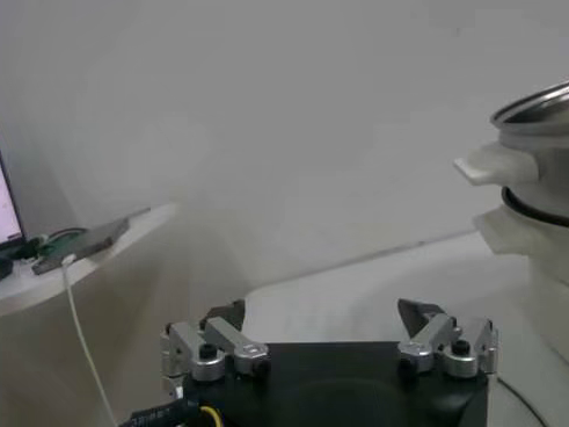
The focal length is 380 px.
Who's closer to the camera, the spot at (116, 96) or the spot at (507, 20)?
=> the spot at (507, 20)
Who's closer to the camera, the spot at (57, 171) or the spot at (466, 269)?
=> the spot at (466, 269)
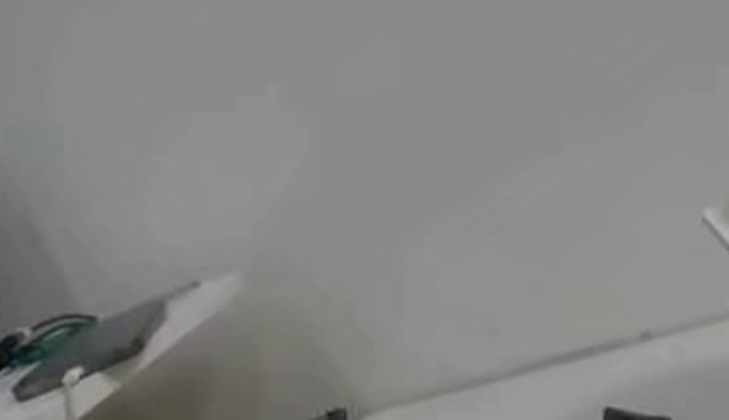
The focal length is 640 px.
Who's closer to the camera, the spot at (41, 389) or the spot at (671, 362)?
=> the spot at (41, 389)
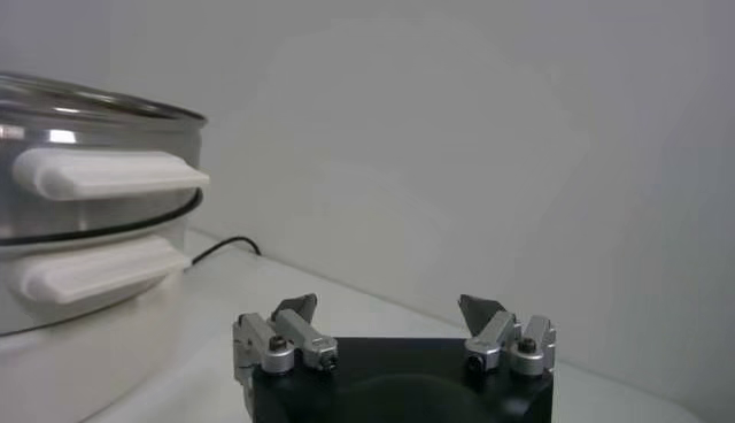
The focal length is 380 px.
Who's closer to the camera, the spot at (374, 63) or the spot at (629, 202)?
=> the spot at (629, 202)
